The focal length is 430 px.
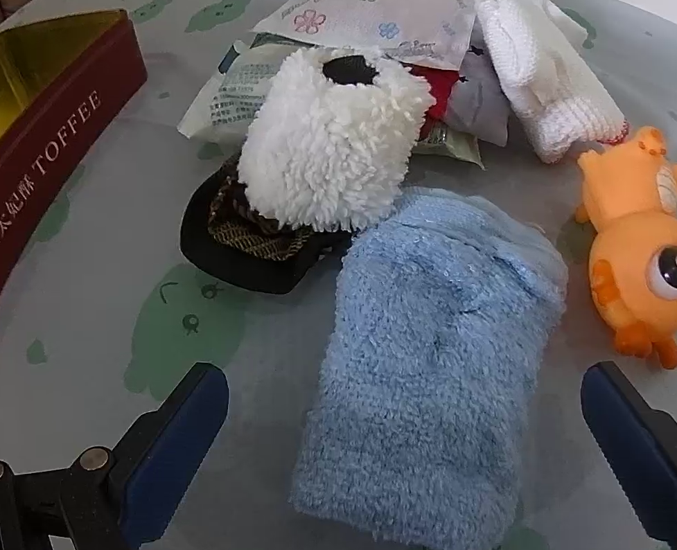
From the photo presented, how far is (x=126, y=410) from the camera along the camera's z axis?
0.136 meters

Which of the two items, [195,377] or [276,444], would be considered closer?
[195,377]

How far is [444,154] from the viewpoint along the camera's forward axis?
0.571 ft

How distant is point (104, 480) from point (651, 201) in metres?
0.174

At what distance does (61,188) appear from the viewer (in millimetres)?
197

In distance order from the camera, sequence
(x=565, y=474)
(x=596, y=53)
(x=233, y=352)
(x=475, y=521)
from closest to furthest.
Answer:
1. (x=475, y=521)
2. (x=565, y=474)
3. (x=233, y=352)
4. (x=596, y=53)

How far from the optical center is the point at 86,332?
152mm

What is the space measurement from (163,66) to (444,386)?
0.879ft

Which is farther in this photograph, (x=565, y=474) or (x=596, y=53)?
(x=596, y=53)

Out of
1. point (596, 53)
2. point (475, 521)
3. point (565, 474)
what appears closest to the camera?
point (475, 521)

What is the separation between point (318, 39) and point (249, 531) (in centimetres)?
17.3

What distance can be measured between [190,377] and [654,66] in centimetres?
34.4

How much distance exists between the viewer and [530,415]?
0.410 feet

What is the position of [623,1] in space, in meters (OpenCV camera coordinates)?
(0.250, -0.249, 0.262)

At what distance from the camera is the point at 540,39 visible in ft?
0.408

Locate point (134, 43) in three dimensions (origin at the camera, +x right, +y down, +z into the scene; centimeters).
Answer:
(-13.4, -13.9, 21.7)

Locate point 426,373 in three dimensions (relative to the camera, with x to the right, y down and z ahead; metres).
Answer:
(0.022, 0.026, 0.106)

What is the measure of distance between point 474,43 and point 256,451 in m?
0.169

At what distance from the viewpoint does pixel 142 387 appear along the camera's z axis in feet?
0.459

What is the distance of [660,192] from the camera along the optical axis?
11.9 centimetres

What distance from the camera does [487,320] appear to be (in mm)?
115

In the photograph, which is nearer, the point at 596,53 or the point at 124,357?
the point at 124,357

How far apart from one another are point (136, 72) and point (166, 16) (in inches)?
4.46
